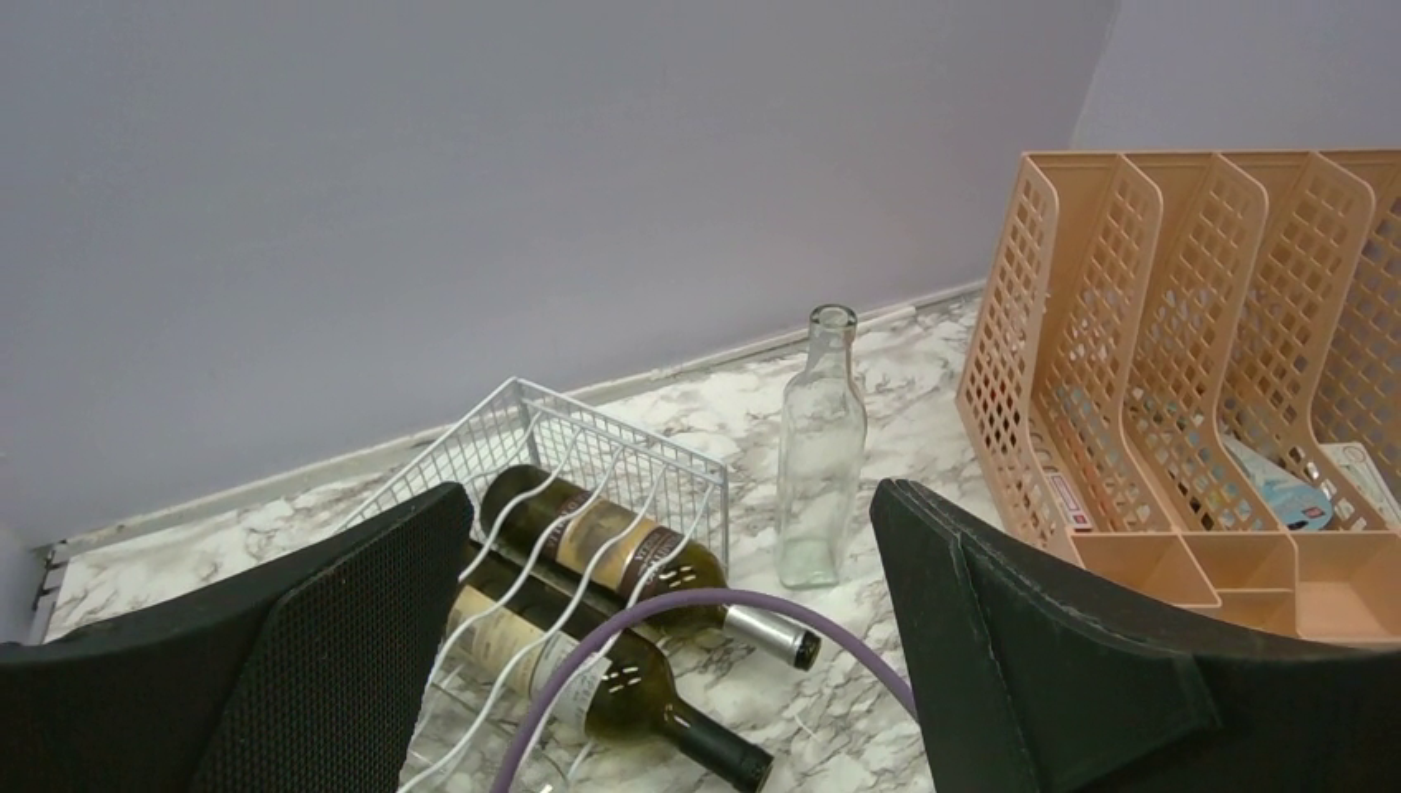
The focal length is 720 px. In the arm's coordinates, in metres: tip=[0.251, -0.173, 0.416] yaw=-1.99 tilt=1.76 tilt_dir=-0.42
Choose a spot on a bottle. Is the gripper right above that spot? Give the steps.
Bottle: at (760, 628)
Going straight down, the gripper lands: below the picture
Error right in the picture ≈ 0.047 m
Error up in the picture ≈ 0.195 m
Picture right, in the arm's axes = (cos(yaw), sin(yaw)) = (cos(-1.99), sin(-1.99)) = (-0.407, -0.913)
Picture up, in the arm's axes = (-sin(yaw), cos(yaw)) = (0.913, -0.407)
Move = error right × picture right + error up × picture up = 0.047 × (-0.407, -0.913) + 0.195 × (0.913, -0.407) = (0.159, -0.122) m
Goal = tip + move = (0.251, -0.173) + (0.159, -0.122) = (0.410, -0.295) m
Length of the move = √(0.159² + (-0.122)²) = 0.200 m
Lined up (within 0.02 m)? 0.200 ≥ 0.02, so no
